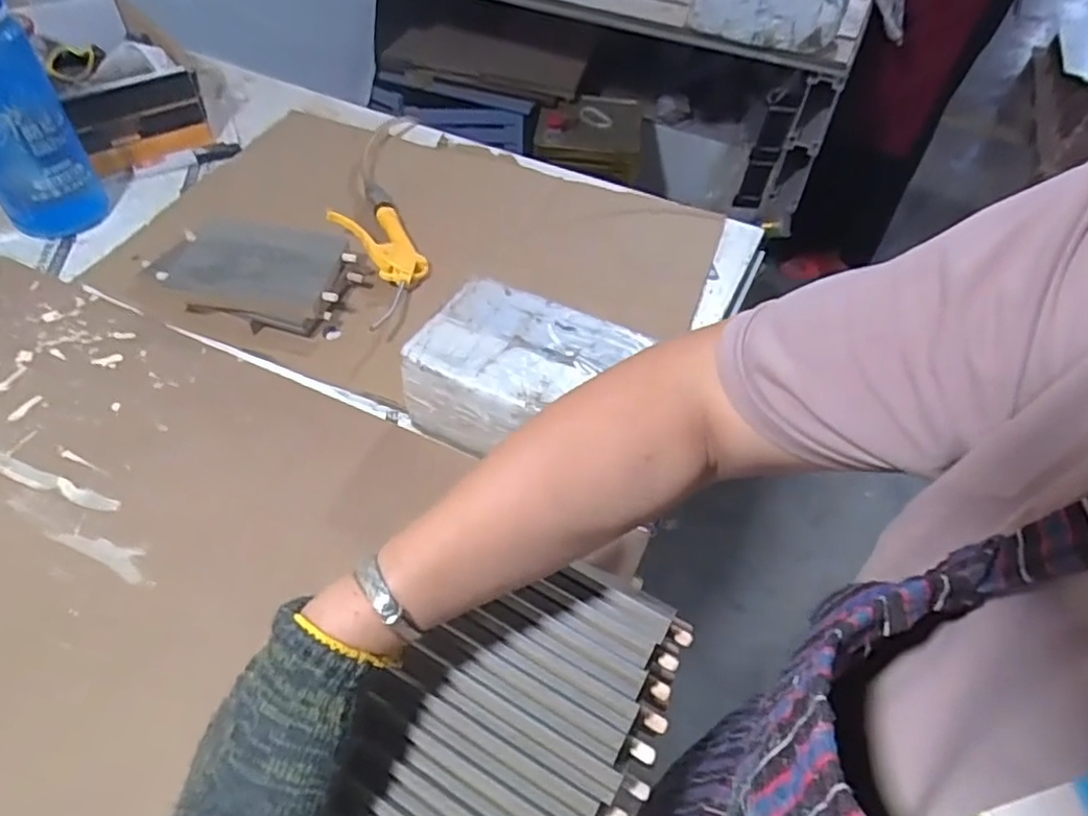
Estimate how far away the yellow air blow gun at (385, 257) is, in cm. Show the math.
Edges: (329, 210), (376, 330)
Physical span ≈ 14.3 cm
Apparent span = √((376 - 329)² + (330 - 210)²) = 129 px
Focal length ≈ 680 px
Distance from the camera = focal length × physical span / apparent span = 680 × 14.3 / 129 = 75.4 cm
